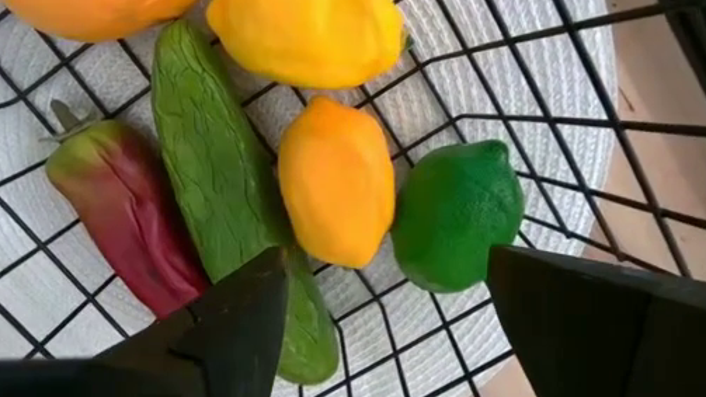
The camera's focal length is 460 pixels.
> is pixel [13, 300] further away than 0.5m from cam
No.
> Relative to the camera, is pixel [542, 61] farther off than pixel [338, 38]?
Yes.
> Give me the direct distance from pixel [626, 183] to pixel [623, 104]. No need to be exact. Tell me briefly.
Around 0.04m, point to point.
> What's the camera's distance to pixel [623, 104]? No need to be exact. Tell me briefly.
0.21m from the camera.
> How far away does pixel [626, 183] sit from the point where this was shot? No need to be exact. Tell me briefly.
Looks like 0.23m.
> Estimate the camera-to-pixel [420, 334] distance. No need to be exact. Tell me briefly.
0.24m.
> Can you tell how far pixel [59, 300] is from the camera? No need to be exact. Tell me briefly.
I'd estimate 0.23m.
